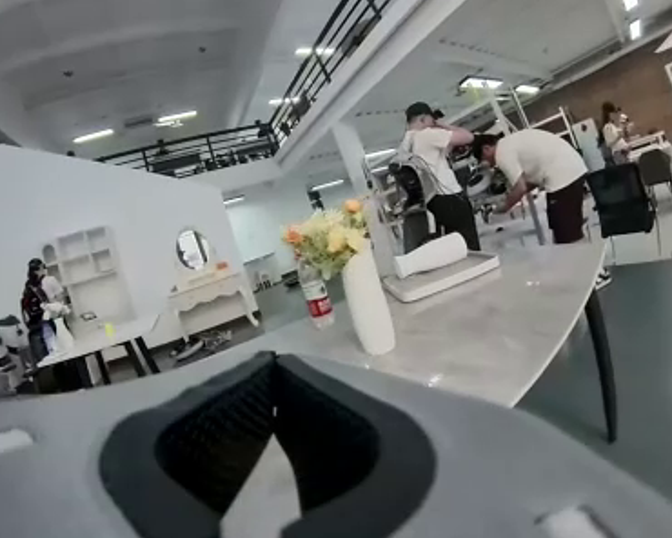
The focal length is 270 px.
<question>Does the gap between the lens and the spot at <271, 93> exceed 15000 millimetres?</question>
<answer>no</answer>
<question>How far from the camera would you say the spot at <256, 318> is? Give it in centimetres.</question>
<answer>roughly 387.7 centimetres</answer>
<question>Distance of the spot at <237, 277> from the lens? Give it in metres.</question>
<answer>roughly 3.612 metres</answer>
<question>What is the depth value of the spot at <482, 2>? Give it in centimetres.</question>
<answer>roughly 172.6 centimetres</answer>
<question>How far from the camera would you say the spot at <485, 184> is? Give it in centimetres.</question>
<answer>roughly 258.8 centimetres</answer>
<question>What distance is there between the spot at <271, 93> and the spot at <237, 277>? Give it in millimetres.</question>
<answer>roughly 5776 millimetres</answer>
